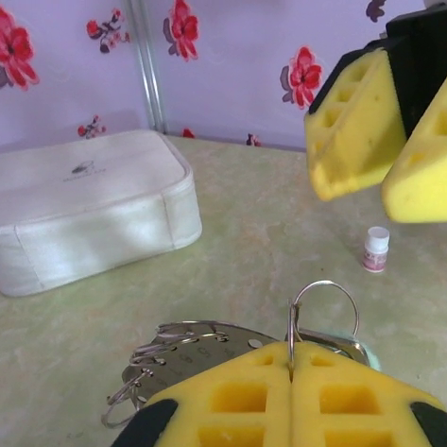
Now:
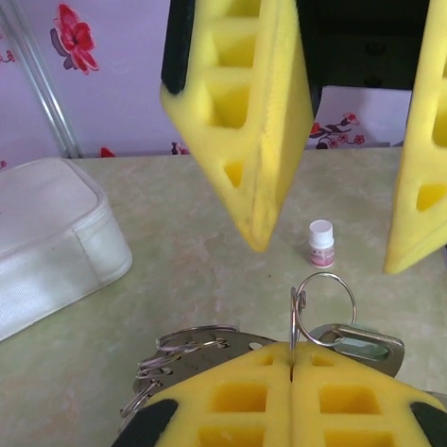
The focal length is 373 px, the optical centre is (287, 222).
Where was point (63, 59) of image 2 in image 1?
[170, 45]
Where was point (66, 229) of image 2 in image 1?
[156, 192]
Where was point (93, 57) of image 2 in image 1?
[194, 46]
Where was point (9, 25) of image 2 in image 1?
[133, 11]
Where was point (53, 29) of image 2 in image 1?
[166, 18]
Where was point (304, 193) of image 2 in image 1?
[366, 201]
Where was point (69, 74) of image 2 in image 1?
[171, 59]
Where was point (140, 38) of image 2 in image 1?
[239, 35]
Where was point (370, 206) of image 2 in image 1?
[428, 224]
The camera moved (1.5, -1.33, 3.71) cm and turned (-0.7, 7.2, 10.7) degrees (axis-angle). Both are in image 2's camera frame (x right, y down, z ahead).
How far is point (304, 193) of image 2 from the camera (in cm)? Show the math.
In image 1: (366, 201)
Lens distortion: small
Corrected for the turn = (366, 201) rotated by (0.7, -7.2, -10.7) degrees = (313, 187)
Parallax in x = 313 - 304 = 9 px, too small to triangulate
Depth by eye: about 57.0 cm
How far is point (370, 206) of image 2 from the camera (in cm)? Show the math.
In image 1: (428, 224)
Lens distortion: small
Corrected for the turn = (428, 224) rotated by (0.7, -7.2, -10.7) degrees = (375, 199)
Parallax in y = 199 - 206 = -7 px, too small to triangulate
Depth by eye: about 52.2 cm
